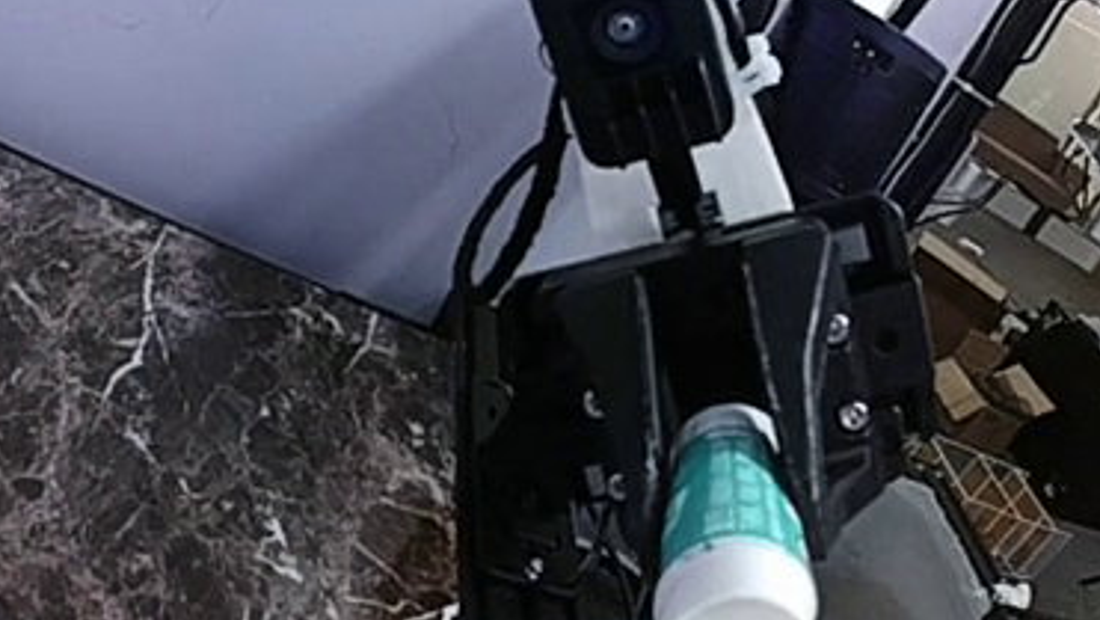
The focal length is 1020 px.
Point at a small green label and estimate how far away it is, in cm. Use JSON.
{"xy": [724, 496], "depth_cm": 15.1}
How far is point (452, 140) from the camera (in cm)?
78.1
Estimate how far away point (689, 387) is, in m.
0.23
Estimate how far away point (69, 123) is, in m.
0.74
